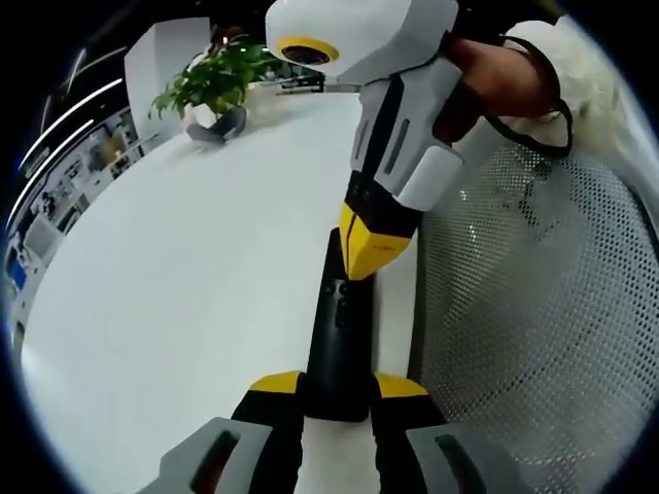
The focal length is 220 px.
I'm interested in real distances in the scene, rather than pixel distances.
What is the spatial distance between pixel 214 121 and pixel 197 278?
1.837ft

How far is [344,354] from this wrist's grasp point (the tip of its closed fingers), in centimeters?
0.6

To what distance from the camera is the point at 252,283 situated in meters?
0.17

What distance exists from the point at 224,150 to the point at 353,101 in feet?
2.32

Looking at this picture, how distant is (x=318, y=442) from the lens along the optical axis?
0.10 meters

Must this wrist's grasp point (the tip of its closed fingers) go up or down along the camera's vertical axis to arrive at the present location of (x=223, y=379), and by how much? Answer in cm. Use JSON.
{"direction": "down", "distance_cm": 2.9}

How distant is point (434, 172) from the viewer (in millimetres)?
75

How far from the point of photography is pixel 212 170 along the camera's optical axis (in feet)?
1.08

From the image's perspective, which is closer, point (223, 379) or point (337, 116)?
point (223, 379)

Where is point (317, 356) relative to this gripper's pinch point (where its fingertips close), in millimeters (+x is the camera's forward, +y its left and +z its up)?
(1, 12, -6)

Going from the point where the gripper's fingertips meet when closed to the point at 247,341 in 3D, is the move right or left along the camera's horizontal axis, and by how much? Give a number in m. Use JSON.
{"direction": "left", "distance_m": 0.064}

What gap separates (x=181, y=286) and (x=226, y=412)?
12.5 cm

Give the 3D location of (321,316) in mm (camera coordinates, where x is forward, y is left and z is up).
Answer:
(142, 13, -34)

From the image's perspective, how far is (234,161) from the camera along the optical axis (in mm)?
345

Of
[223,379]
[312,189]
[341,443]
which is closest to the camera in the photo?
[341,443]

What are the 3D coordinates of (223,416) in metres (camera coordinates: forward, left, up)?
(0.102, 0.078, -0.100)

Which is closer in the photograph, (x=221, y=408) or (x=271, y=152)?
(x=221, y=408)

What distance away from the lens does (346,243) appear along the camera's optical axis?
133 mm

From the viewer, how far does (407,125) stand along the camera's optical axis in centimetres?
7.4

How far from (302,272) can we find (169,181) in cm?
40.5

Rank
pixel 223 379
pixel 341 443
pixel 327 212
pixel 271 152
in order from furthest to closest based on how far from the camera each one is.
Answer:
1. pixel 271 152
2. pixel 327 212
3. pixel 223 379
4. pixel 341 443

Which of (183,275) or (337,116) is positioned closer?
(183,275)

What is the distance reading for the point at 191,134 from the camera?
36.7 cm

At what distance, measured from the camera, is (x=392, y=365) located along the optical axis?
129mm

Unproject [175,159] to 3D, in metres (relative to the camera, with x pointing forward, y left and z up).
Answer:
(0.428, 0.471, 0.301)

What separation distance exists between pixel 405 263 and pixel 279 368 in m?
0.13

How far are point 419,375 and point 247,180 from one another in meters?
0.32
